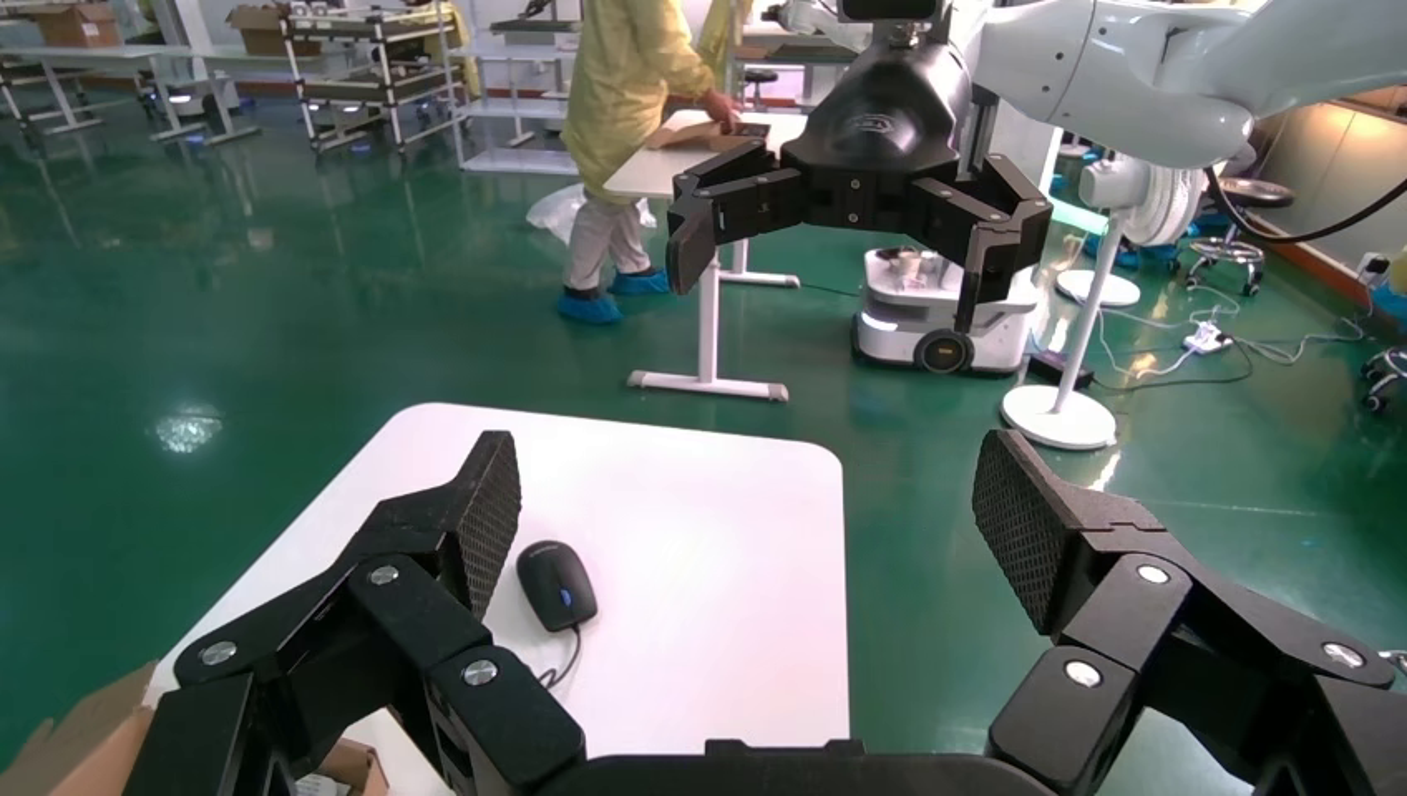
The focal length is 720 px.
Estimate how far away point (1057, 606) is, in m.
0.124
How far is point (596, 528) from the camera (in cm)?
79.3
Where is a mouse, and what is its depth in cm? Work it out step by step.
Location: (555, 584)
Opposite edges: (527, 599), (585, 570)
Size in pixels = √((585 - 527)² + (599 - 570)²) = 65 px
Real size ≈ 6.0 cm
Distance = focal length · real size / size in pixels = 720 · 6.0 / 65 = 66.5 cm
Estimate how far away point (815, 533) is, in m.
0.802
